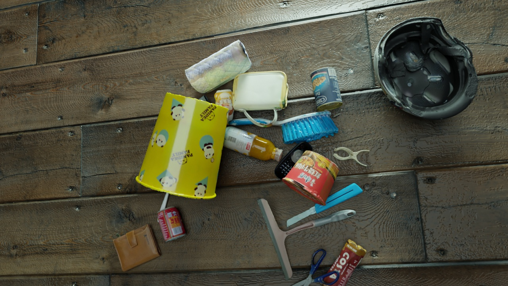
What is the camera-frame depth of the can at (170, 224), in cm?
110.8
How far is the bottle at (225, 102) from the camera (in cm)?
113.1
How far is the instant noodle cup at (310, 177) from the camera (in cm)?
101.5
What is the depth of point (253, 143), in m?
1.06
